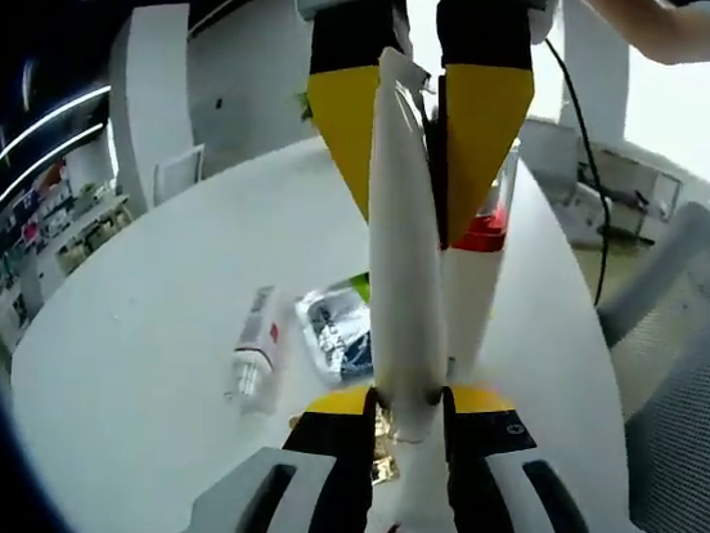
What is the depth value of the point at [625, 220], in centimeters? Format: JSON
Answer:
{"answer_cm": 134.1}
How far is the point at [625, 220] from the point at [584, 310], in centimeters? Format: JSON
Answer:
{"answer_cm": 224.8}
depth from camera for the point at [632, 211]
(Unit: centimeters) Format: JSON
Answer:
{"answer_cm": 128.6}
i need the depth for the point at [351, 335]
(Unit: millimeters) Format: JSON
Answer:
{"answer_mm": 231}
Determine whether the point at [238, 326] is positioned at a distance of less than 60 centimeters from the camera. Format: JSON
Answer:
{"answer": true}
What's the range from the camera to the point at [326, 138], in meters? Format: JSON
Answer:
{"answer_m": 0.067}
